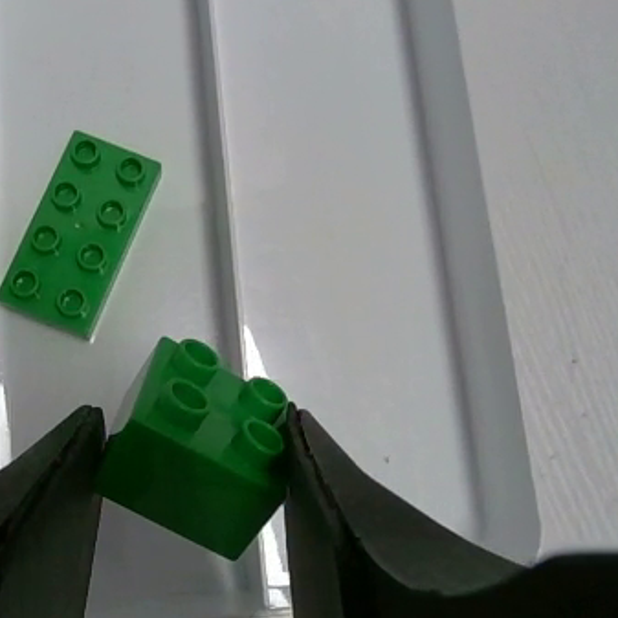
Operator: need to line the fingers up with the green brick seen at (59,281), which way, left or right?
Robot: left
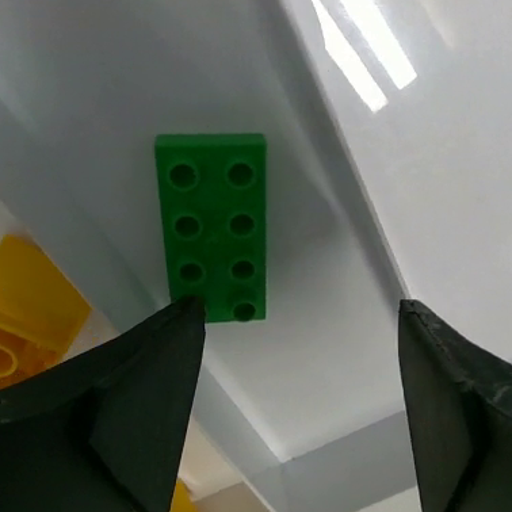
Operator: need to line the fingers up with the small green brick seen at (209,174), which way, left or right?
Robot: left
